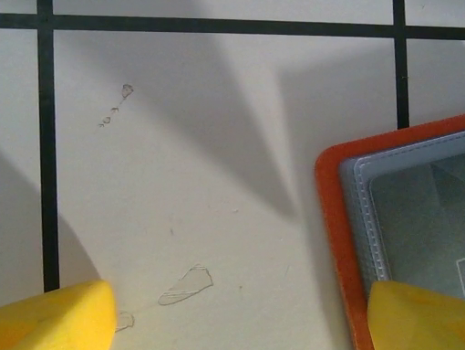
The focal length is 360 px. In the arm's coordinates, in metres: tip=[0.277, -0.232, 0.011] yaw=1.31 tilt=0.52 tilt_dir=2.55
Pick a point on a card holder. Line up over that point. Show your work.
Card holder: at (332, 219)
Spot straight below the gripper: (236, 291)
Offset right in the image ≈ 0.027 m
Offset up in the image ≈ 0.020 m
Image right, in the arm's axes = (cos(yaw), sin(yaw)) = (cos(1.31), sin(1.31)) = (0.258, 0.966)
Image up, in the arm's axes = (-sin(yaw), cos(yaw)) = (-0.966, 0.258)
Move = offset right × image right + offset up × image up = 0.027 × (0.258, 0.966) + 0.020 × (-0.966, 0.258) = (-0.012, 0.031) m
Goal = tip + move = (0.277, -0.232) + (-0.012, 0.031) = (0.265, -0.201) m
Length of the move = √((-0.012)² + 0.031²) = 0.033 m
Lined up already (within 0.02 m)? 0.033 ≥ 0.02, so no
